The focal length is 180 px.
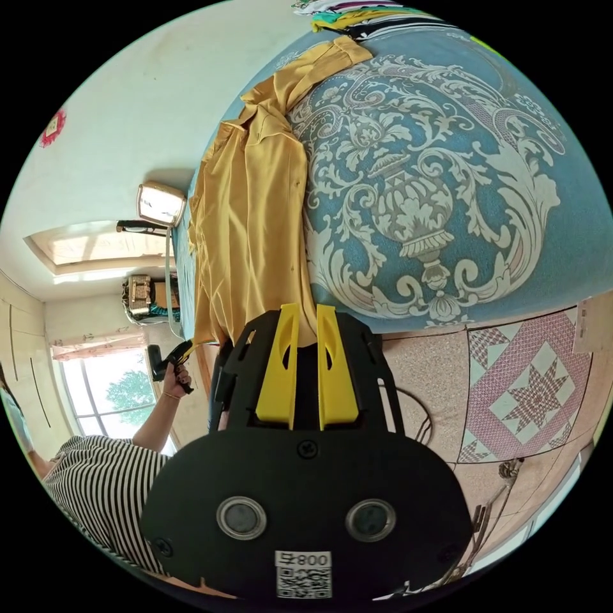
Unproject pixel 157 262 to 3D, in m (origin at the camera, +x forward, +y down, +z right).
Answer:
(2.125, -0.736, -2.360)

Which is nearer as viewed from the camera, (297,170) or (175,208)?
(297,170)

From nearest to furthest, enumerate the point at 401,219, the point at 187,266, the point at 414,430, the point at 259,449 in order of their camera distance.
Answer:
the point at 259,449, the point at 401,219, the point at 414,430, the point at 187,266

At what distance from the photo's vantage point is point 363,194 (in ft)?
0.58

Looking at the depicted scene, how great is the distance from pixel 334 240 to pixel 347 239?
0.064 feet

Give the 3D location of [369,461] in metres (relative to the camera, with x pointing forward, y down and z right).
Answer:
(0.040, 0.045, 0.018)

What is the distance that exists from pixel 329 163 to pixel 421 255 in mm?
186

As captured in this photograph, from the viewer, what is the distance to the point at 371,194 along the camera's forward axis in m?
0.17

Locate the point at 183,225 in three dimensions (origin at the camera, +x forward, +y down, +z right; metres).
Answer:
(1.086, -0.657, -0.969)

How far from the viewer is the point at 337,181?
19.8 centimetres

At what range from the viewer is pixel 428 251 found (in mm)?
138

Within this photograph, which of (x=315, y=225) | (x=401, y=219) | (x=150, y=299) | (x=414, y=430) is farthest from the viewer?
(x=150, y=299)

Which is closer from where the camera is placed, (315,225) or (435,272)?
(435,272)

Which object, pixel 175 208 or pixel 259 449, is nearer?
pixel 259 449

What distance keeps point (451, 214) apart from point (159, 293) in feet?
11.76

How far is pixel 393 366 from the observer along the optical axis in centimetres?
79.5

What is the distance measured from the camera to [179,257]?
121.6 centimetres

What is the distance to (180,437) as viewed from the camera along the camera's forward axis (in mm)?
2676

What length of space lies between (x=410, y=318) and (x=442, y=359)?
2.255 feet

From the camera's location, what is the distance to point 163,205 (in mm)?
1019

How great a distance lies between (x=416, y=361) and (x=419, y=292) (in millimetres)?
734

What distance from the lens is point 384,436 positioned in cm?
4.7

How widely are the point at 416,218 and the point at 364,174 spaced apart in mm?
90
